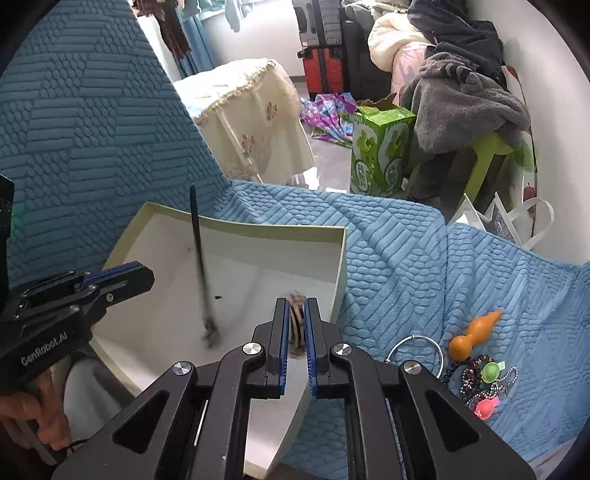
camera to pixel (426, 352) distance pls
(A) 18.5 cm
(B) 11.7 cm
(A) 18.5 cm
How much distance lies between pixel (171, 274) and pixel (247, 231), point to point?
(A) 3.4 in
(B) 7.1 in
(B) 7.1 in
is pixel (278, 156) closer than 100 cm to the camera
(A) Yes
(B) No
(A) Yes
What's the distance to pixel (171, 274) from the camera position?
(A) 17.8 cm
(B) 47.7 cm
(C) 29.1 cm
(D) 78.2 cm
(C) 29.1 cm
